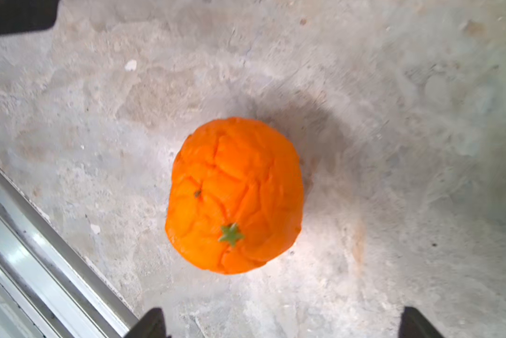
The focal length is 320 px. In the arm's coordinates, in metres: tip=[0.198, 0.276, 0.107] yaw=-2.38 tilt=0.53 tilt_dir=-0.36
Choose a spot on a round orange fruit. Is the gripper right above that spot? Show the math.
Round orange fruit: pixel (237, 193)
Where the gripper would land: (320, 234)
Gap right in the image ≈ -0.028 m
Gap up in the image ≈ 0.030 m
Image right, in the arm's axes = (cos(yaw), sin(yaw)) = (cos(-2.38), sin(-2.38)) = (-0.724, -0.690)
Image up, in the arm's axes = (-sin(yaw), cos(yaw)) = (0.690, -0.724)
Move = gap right × image right + gap up × image up = -0.028 × (-0.724, -0.690) + 0.030 × (0.690, -0.724) = (0.041, -0.002) m
New position = tip + move = (0.198, 0.276) + (0.041, -0.002) = (0.239, 0.274) m
Length of the move = √(0.041² + (-0.002)²) = 0.041 m
Lined up (within 0.02 m)? 0.041 ≥ 0.02, so no
